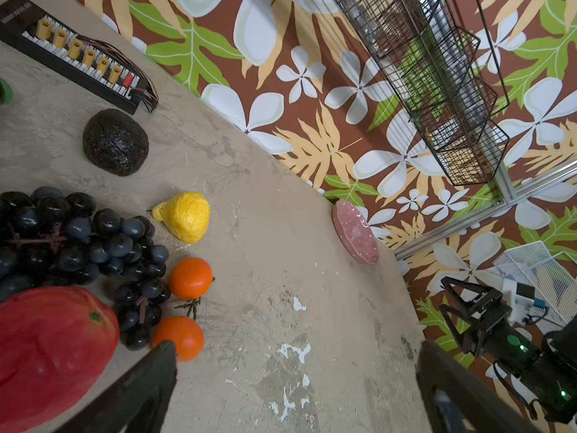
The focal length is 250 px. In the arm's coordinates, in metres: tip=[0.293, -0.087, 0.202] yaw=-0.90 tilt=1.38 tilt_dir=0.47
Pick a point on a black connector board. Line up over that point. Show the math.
Black connector board: pixel (62, 61)
Where the gripper would land: (113, 432)
Offset right in the picture ≈ -0.211 m
Offset up in the picture ≈ 0.290 m
Picture right, in the arm's axes = (cos(yaw), sin(yaw)) = (cos(-0.90), sin(-0.90)) = (0.622, -0.783)
Picture up, in the arm's axes = (-sin(yaw), cos(yaw)) = (0.783, 0.622)
Move = offset right × picture right + offset up × picture up = -0.211 × (0.622, -0.783) + 0.290 × (0.783, 0.622) = (0.096, 0.346) m
Target = tip + move = (0.293, -0.087) + (0.096, 0.346) = (0.389, 0.259) m
Length of the move = √(0.096² + 0.346²) = 0.359 m
Lined up already (within 0.02 m)? 0.359 ≥ 0.02, so no
